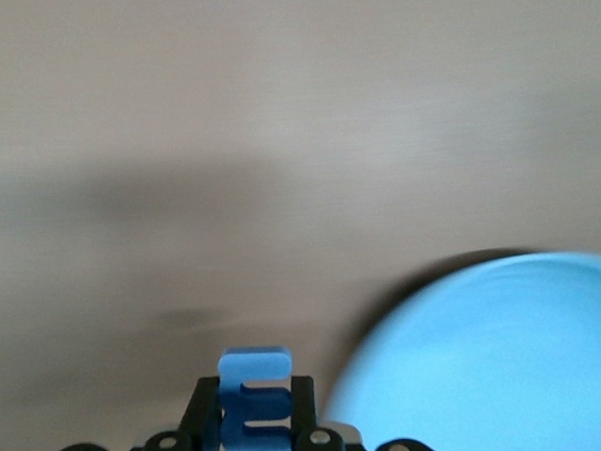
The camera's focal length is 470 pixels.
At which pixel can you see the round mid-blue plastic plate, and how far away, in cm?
(510, 384), 24.0 centimeters

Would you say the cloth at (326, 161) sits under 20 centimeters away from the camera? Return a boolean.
not found

